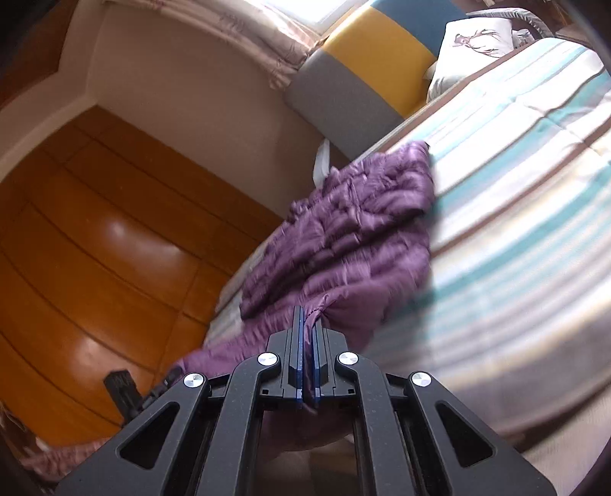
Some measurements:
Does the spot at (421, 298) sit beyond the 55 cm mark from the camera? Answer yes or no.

no

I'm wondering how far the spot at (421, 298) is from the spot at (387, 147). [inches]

My estimate is 15.1 in.

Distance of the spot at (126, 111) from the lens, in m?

That's 1.308 m.

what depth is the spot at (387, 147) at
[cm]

I'd estimate 47.7 cm.

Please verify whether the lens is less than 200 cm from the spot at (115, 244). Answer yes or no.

yes

